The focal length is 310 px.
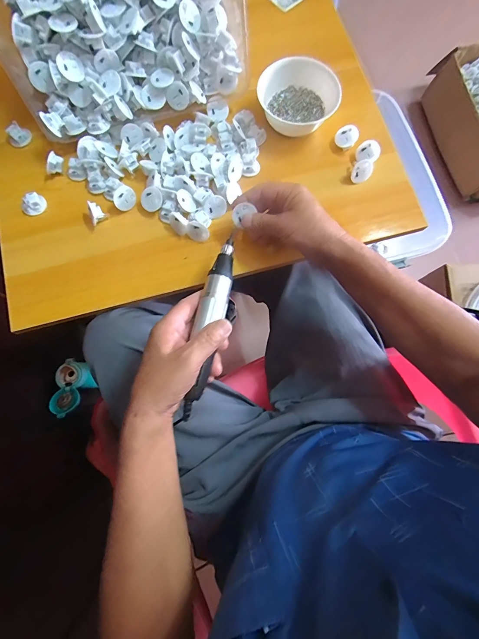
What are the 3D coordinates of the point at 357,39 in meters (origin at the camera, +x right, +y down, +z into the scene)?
(0.682, -1.614, 1.761)

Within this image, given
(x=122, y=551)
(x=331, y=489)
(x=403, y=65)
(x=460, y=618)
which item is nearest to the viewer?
(x=460, y=618)

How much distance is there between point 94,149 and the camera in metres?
0.42

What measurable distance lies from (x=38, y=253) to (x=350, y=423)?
0.50 metres

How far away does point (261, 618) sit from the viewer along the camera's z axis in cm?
21.6

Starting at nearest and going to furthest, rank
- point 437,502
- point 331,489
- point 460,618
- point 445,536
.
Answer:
point 460,618 < point 445,536 < point 437,502 < point 331,489

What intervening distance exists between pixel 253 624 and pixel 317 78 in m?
0.61

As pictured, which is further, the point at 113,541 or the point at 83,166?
the point at 83,166

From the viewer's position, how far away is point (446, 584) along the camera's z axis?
0.588 ft

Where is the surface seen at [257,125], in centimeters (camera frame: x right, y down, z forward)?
(2.6, -29.0, 45.7)

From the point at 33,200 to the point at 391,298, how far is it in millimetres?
488

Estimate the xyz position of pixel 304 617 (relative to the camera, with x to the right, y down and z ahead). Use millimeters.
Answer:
(43, 199, 204)

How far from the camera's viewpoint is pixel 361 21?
167.3cm

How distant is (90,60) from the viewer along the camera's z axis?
0.40 m

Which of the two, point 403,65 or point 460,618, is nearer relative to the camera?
point 460,618

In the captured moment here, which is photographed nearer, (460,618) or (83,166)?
(460,618)

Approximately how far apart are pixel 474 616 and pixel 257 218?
37.6 cm

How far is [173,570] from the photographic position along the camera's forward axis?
11.79 inches

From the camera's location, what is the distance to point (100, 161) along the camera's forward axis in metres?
0.43

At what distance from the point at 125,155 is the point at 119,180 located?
3.8 centimetres

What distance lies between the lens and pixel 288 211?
0.37m

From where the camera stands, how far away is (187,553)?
31.8 centimetres

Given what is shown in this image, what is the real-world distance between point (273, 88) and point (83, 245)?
363 mm
